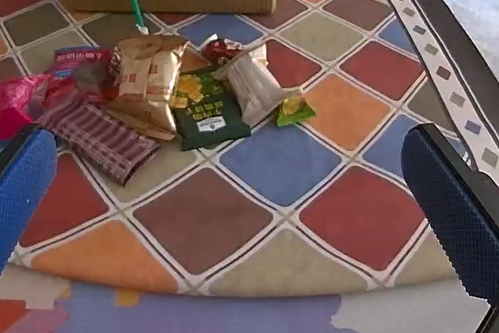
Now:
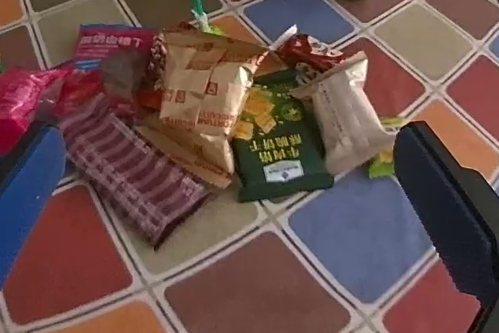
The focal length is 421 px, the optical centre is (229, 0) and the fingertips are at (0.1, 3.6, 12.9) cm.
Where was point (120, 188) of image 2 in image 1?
[95, 147]
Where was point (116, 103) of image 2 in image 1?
[87, 95]
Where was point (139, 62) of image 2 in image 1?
[101, 69]
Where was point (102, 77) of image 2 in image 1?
[75, 80]
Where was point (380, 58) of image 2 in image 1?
[284, 51]
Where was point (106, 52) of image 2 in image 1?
[76, 63]
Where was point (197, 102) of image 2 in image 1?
[144, 80]
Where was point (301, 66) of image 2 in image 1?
[221, 60]
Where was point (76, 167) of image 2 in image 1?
[62, 139]
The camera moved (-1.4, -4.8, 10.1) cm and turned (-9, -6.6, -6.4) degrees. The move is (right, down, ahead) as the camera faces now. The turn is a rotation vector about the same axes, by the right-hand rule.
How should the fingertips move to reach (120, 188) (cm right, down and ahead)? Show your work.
In image 1: (95, 147)
Lens distortion: significant, but it mostly cancels in the depth
With the camera's turn undone = (95, 147) rotated by (9, 6.6, 6.4) degrees = (140, 61)
Parallax in y = 61 - 188 = -127 px
Pixels from centre = 61 - 0 = 61 px
Depth = (focal length × move down - pixels from centre × move ahead) / parallax = (421 × (-4.8) - 61 × 10.1) / (-127) = (-2020.8 - 616.1) / (-127) = -2636.9 / (-127) = 20.8 cm
Right of the camera ≈ -5.9 cm
Down from the camera ≈ 10.3 cm
From the fingertips = (right, down, depth) - fingertips = (-5.9, 10.3, 20.8) - (0.1, 3.6, 12.9) = (-6.0, 6.7, 7.9) cm
Would closing now pinch that exact spot? no
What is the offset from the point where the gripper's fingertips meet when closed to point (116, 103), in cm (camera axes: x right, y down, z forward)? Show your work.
In image 1: (87, 95)
Lens distortion: significant, but it mostly cancels in the depth
With the camera's turn undone = (87, 95) rotated by (9, 6.6, 6.4) degrees = (136, 13)
Parallax in y = 13 - 103 = -90 px
Pixels from centre = 13 - 0 = 13 px
Depth = (focal length × move down - pixels from centre × move ahead) / parallax = (421 × (-4.8) - 13 × 10.1) / (-90) = (-2020.8 - 131.3) / (-90) = -2152.1 / (-90) = 23.9 cm
Right of the camera ≈ -6.7 cm
Down from the camera ≈ 6.2 cm
From the fingertips = (right, down, depth) - fingertips = (-6.7, 6.2, 23.9) - (0.1, 3.6, 12.9) = (-6.8, 2.6, 11.0) cm
Would closing now pinch that exact spot? no
